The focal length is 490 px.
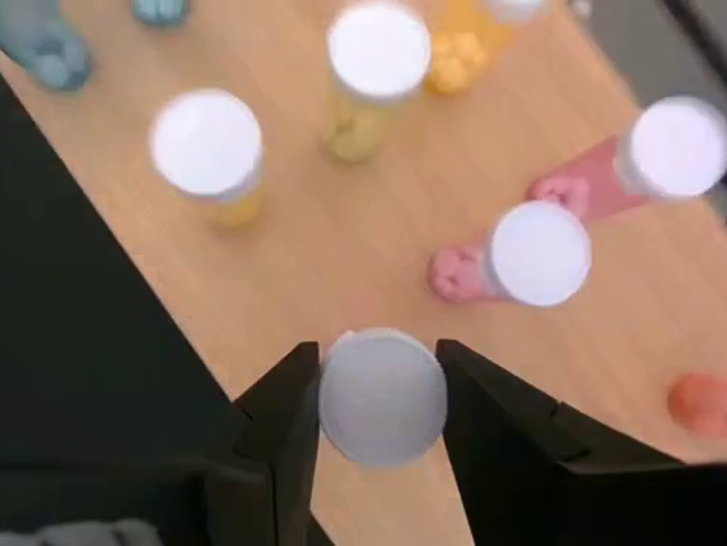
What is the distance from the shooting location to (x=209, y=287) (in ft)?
0.568

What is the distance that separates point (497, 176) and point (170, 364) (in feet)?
0.464

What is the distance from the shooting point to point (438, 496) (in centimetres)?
18.0

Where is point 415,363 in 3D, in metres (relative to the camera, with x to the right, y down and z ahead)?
(0.010, 0.018, 0.099)

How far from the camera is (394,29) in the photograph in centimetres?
12.5

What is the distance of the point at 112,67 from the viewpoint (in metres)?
0.173

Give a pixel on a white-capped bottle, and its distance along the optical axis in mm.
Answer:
[382,396], 97 mm

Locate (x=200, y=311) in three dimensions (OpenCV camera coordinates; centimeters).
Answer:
(-5.9, 1.4, 17.2)

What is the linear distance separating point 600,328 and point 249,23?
17.8 cm

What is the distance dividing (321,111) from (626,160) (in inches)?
4.10

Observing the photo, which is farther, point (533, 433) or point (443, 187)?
point (443, 187)

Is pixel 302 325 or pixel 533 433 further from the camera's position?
pixel 302 325

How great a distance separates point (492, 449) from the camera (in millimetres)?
76

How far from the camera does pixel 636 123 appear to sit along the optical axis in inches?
5.35

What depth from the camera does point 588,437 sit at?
65mm

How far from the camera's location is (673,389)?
0.196 metres

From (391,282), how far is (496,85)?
89mm

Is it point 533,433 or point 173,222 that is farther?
point 173,222
